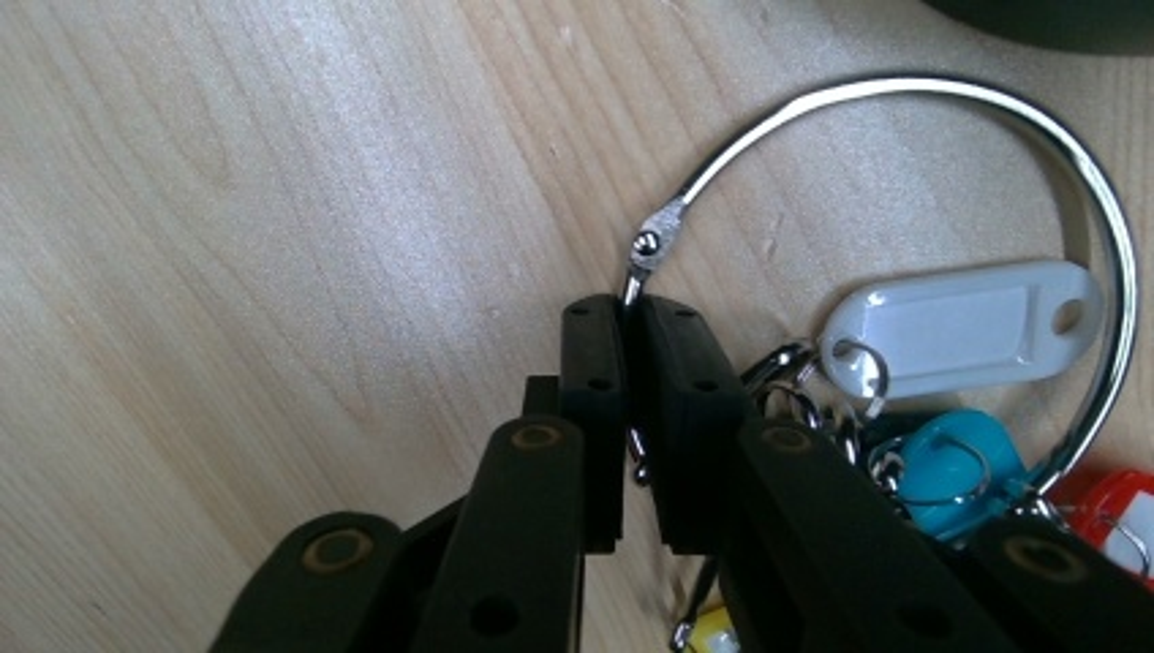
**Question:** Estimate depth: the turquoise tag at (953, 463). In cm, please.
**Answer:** Looks like 9.9 centimeters.

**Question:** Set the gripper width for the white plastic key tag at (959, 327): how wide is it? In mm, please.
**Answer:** Close to 21 millimeters.

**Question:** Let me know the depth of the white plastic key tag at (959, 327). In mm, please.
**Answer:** Approximately 100 millimeters.

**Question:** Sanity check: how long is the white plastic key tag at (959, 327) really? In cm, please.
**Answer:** Around 4.8 centimeters long.

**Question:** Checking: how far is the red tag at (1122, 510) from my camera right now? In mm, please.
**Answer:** That's 107 millimeters.

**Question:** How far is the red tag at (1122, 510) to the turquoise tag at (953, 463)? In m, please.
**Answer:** Roughly 0.039 meters in a straight line.

